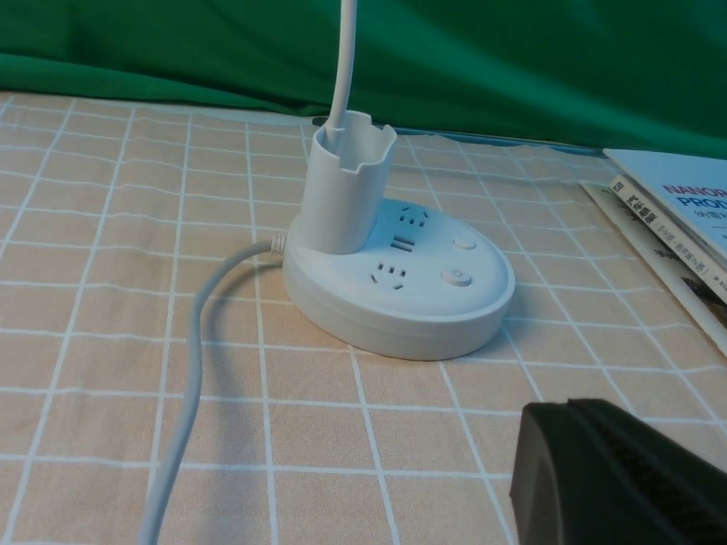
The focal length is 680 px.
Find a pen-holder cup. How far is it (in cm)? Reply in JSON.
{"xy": [344, 182], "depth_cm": 34.2}
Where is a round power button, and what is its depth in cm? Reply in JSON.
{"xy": [455, 278], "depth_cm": 36.5}
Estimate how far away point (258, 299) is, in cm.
38.4
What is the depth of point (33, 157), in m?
0.48
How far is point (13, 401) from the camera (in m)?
0.29
